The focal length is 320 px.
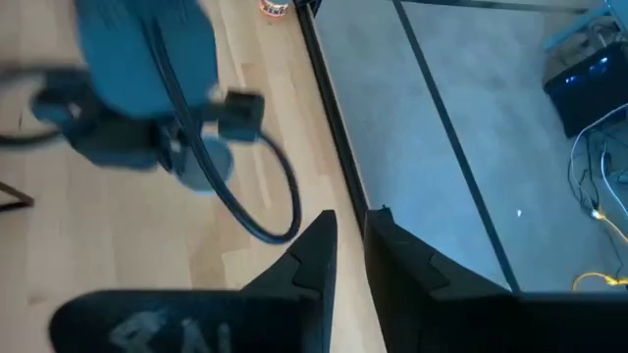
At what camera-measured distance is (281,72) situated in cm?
62.8

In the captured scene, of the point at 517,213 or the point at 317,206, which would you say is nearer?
the point at 317,206

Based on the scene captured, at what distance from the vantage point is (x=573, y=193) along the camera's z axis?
2146 mm

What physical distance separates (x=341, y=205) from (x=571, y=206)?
7.418ft

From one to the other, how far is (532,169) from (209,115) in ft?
7.80

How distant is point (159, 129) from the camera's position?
0.23m

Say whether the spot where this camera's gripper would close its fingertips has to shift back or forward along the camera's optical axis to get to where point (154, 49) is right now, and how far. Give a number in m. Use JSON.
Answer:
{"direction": "forward", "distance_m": 0.045}

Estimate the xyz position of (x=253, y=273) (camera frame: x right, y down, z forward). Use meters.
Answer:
(-0.094, 0.153, 0.488)

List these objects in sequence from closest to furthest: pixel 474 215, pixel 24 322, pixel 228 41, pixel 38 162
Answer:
pixel 24 322 < pixel 38 162 < pixel 228 41 < pixel 474 215

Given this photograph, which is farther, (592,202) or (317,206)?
(592,202)

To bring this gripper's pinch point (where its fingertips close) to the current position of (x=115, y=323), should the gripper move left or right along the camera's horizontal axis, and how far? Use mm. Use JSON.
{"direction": "left", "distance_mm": 32}

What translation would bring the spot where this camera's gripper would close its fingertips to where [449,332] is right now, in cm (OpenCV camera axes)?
(1.1, 0.7, -5.9)

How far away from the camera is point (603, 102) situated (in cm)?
211.1

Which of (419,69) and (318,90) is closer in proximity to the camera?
(318,90)

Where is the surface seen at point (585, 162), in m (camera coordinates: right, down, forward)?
(1.981, -0.080, 2.302)

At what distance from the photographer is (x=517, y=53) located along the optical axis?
2477 mm

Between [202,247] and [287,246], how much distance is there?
5.13 inches

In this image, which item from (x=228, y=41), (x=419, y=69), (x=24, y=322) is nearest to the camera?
(x=24, y=322)

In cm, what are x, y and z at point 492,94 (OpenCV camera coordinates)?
(123.5, -54.9, 220.1)

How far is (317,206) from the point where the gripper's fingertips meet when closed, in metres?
0.45

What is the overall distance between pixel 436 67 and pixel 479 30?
66.8 cm

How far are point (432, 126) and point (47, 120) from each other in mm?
1903

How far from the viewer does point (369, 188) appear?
160.9 centimetres

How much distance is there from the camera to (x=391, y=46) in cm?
201.7

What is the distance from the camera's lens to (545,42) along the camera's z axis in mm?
2644

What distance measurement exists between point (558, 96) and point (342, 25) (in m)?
1.74

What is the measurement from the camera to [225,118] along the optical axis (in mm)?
261
